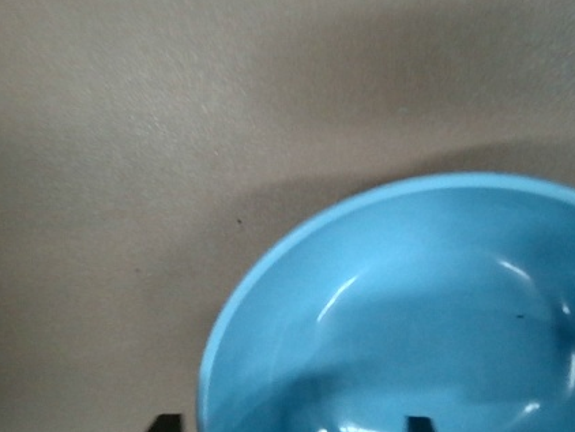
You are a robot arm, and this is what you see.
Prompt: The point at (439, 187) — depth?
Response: 12.6 cm

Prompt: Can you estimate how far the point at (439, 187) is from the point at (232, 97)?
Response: 7.4 cm

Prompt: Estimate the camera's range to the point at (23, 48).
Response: 17.3 cm

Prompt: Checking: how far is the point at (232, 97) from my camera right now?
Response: 16.8 cm

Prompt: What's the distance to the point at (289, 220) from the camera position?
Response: 17.5 cm

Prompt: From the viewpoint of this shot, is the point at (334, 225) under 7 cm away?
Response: no

